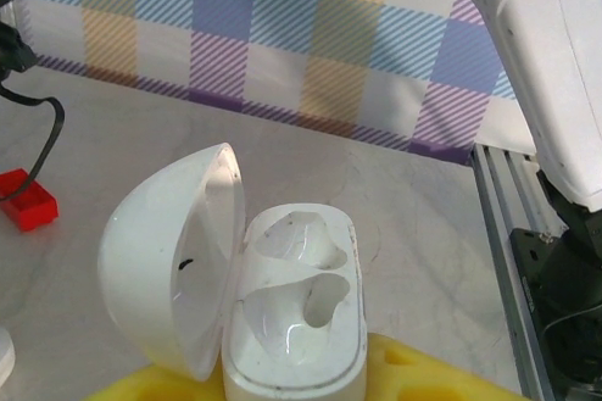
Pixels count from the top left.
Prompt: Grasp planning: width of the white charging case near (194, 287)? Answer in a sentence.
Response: A grasp on the white charging case near (194, 287) requires a jaw opening of about 1.7 inches.

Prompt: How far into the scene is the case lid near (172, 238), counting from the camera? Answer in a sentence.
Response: Judging by eye, the case lid near (172, 238) is 2.4 inches from the camera.

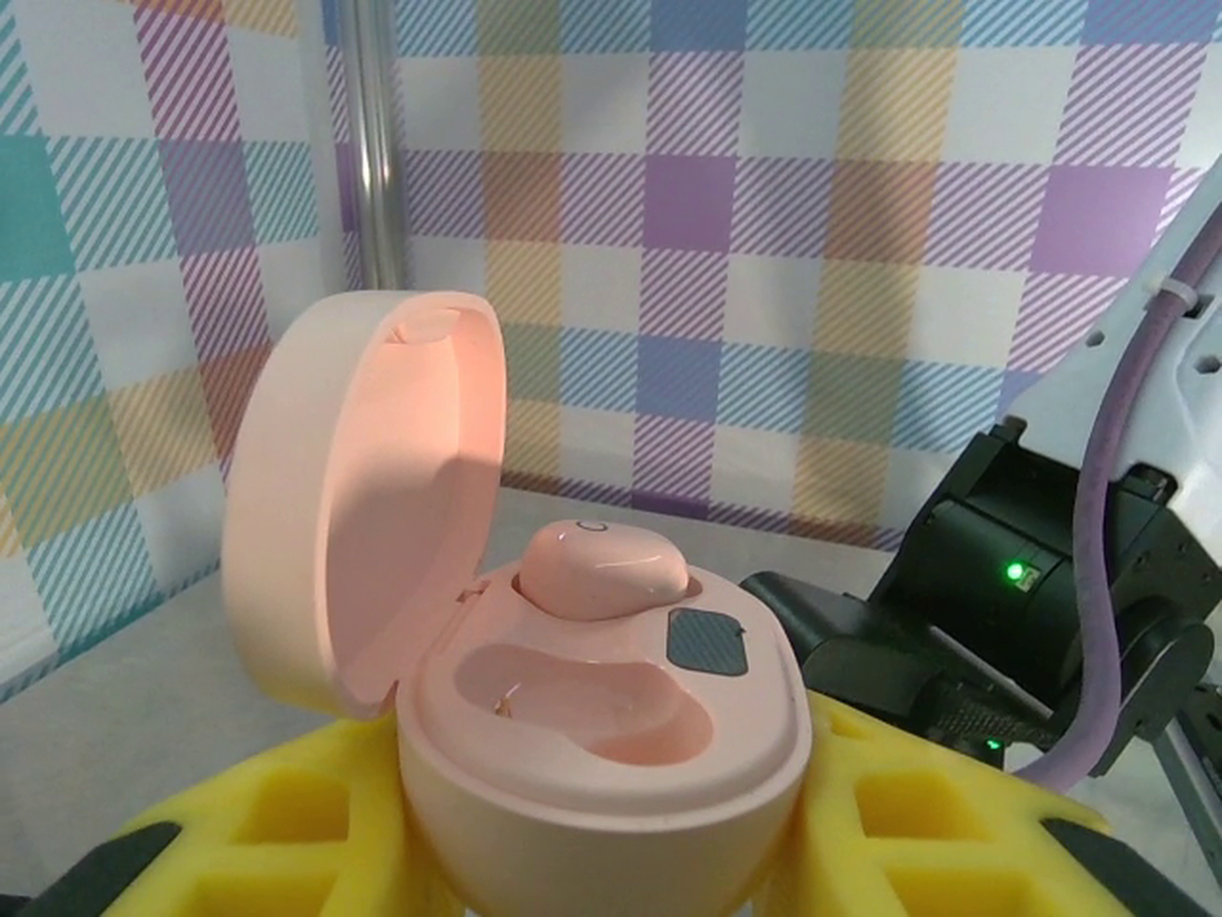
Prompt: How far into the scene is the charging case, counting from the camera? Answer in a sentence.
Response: Judging by eye, the charging case is 2.3 inches from the camera.

